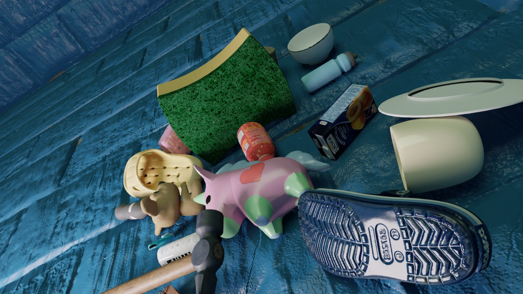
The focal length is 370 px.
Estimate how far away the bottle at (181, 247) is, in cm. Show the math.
Edges: (157, 257), (199, 240)
Actual size: about 7.9 cm
Size in the image = sqrt((199 - 157)^2 + (257 - 240)^2) = 45 px
Distance = focal length * actual size / size in the image = 370 * 7.9 / 45 = 65.0 cm
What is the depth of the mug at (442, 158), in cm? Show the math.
Edges: (396, 160), (481, 140)
Actual size: about 11.7 cm
Size in the image = sqrt((481 - 396)^2 + (160 - 140)^2) = 87 px
Distance = focal length * actual size / size in the image = 370 * 11.7 / 87 = 49.8 cm
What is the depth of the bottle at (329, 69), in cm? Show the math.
Edges: (304, 86), (356, 55)
Actual size: about 13.3 cm
Size in the image = sqrt((356 - 304)^2 + (86 - 55)^2) = 61 px
Distance = focal length * actual size / size in the image = 370 * 13.3 / 61 = 80.7 cm
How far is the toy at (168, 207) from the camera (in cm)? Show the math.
Edges: (143, 212), (200, 181)
Actual size: about 12.5 cm
Size in the image = sqrt((200 - 143)^2 + (212 - 181)^2) = 65 px
Distance = focal length * actual size / size in the image = 370 * 12.5 / 65 = 71.2 cm
